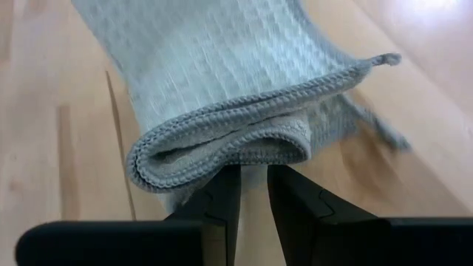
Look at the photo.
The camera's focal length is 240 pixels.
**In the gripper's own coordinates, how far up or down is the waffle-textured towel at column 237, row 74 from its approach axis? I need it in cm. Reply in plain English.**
Seen from the wrist camera, the waffle-textured towel sits off the gripper axis vertically, at 4.3 centimeters up.

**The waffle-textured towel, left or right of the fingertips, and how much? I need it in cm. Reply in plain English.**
The sideways correction needed to align the end effector with the waffle-textured towel is 0.9 centimeters to the left.

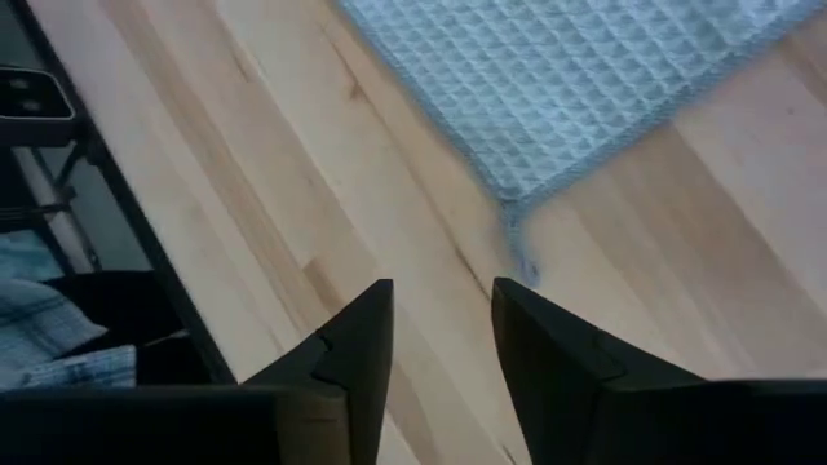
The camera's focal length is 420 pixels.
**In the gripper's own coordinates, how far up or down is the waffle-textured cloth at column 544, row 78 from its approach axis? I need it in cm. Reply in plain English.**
Seen from the wrist camera, the waffle-textured cloth at column 544, row 78 sits off the gripper axis vertically, at 5.4 centimeters up.

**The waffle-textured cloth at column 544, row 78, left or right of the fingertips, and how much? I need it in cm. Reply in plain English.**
The sideways correction needed to align the end effector with the waffle-textured cloth at column 544, row 78 is 3.9 centimeters to the right.

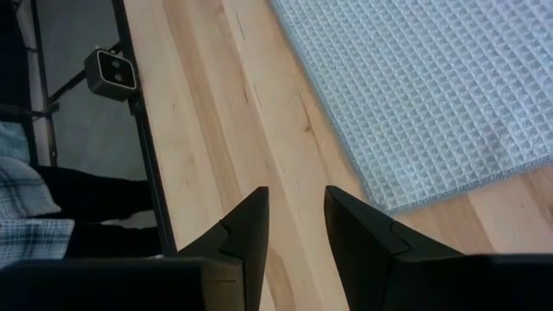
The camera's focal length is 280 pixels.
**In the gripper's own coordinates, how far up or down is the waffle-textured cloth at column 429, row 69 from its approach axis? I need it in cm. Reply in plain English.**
Seen from the wrist camera, the waffle-textured cloth at column 429, row 69 sits off the gripper axis vertically, at 4.1 centimeters up.

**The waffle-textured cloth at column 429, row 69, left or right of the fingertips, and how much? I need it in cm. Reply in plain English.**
The sideways correction needed to align the end effector with the waffle-textured cloth at column 429, row 69 is 10.8 centimeters to the right.

